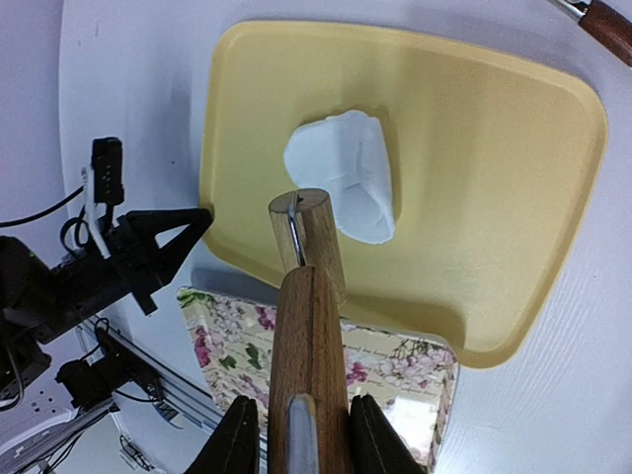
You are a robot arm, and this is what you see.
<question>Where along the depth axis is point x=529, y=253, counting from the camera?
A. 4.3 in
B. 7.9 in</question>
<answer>B. 7.9 in</answer>
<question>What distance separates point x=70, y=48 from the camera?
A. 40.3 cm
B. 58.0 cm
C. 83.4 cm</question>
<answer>A. 40.3 cm</answer>
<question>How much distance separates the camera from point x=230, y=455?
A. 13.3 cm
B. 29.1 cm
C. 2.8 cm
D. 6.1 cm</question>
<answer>D. 6.1 cm</answer>
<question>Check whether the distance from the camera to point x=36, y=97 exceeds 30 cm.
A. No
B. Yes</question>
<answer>B. Yes</answer>
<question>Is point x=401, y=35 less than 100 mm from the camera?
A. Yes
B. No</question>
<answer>B. No</answer>
